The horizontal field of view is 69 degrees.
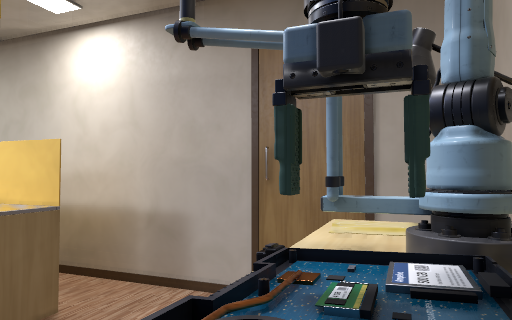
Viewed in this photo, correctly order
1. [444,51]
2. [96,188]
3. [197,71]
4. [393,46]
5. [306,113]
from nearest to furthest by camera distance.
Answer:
[393,46] → [444,51] → [306,113] → [197,71] → [96,188]

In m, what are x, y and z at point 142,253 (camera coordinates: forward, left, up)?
(3.387, 1.034, -0.852)

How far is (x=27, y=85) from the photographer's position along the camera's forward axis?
4020 millimetres

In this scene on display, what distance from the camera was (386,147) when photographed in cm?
263.9

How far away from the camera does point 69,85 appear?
379.2 centimetres

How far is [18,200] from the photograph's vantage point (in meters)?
2.841

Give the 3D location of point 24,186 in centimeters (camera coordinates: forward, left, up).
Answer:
(282.2, 175.7, -20.1)

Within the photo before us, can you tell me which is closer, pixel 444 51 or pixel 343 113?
pixel 444 51

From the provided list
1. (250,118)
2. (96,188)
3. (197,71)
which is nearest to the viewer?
(250,118)

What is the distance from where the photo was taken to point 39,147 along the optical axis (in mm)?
2777

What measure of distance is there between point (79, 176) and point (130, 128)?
2.528 feet

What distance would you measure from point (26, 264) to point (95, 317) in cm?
58.1

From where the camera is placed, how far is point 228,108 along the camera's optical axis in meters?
3.113

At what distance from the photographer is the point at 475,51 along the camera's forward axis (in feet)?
1.573

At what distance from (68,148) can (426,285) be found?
13.213 feet

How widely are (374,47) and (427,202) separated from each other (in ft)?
0.962

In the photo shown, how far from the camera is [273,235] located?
2.910 metres

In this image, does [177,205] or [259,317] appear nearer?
[259,317]

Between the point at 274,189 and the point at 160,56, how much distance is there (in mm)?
1621

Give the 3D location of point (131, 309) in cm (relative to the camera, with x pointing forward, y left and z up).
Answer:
(272.5, 91.2, -109.6)

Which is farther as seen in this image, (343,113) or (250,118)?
(250,118)

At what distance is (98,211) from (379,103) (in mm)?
2735

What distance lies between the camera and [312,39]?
28.7cm
